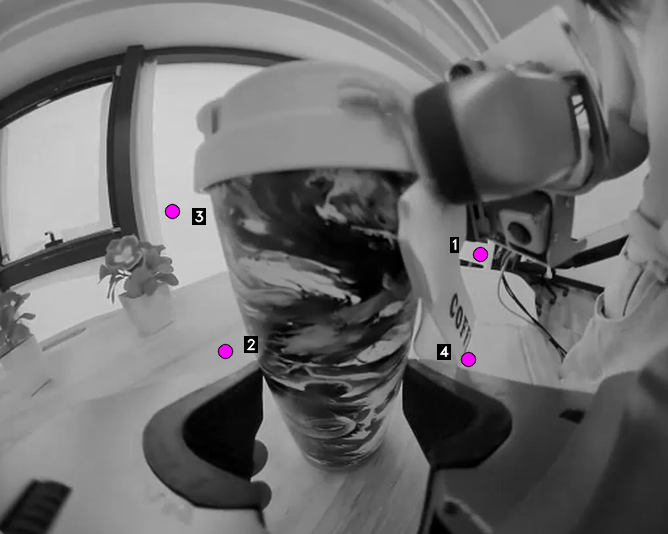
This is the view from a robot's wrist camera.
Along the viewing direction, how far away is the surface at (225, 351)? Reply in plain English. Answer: Around 8.4 inches.
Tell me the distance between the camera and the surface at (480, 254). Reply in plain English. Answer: It's 33.4 inches away.
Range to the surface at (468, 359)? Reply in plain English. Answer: 7.2 inches from the camera.
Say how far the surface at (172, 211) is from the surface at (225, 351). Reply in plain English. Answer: Approximately 34.0 inches.
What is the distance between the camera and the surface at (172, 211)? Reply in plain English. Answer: The depth is 28.7 inches.
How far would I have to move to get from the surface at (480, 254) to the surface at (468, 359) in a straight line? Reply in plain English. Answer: About 35.0 inches, straight-line.
